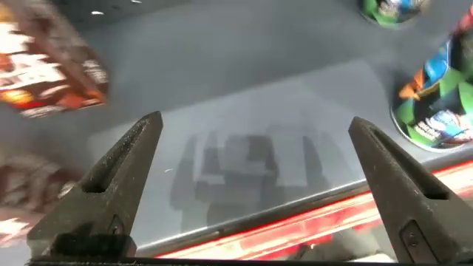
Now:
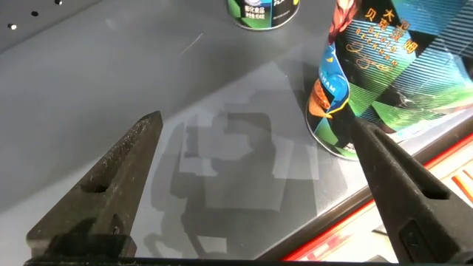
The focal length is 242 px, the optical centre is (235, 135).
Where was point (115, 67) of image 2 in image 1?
[241, 37]
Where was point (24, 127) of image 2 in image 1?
[166, 64]
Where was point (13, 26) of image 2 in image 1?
out of view
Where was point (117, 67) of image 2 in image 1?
[243, 37]
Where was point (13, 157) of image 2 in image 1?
[156, 83]
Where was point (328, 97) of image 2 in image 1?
[424, 79]
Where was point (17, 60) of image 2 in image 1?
[165, 18]
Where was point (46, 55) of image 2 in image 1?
[187, 18]
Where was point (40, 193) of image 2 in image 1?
[175, 111]
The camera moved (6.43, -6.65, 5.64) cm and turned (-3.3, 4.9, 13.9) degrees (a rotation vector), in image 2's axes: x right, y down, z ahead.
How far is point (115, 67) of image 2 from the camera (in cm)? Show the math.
Same point in image 1: (241, 37)
Lens distortion: small
With the camera's turn undone = (241, 37) rotated by (3.3, -4.9, -13.9) degrees = (194, 24)
Parallax in x = 194 - 115 = 79 px
Pixels from centre = 194 - 235 = -41 px
Depth = (focal length · move right - pixels from centre · move ahead) / parallax = (242 · 6.43 - (-41) · 5.64) / 79 = (1556.06 - (-231.24)) / 79 = 1787.3 / 79 = 22.6 cm
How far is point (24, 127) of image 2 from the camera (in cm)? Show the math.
Same point in image 1: (166, 64)
Lens distortion: small
With the camera's turn undone = (166, 64) rotated by (3.3, -4.9, -13.9) degrees = (124, 68)
Parallax in x = 124 - 24 = 100 px
Pixels from centre = 124 - 235 = -111 px
Depth = (focal length · move right - pixels from centre · move ahead) / parallax = (242 · 6.43 - (-111) · 5.64) / 100 = (1556.06 - (-626.04)) / 100 = 2182.1 / 100 = 21.8 cm
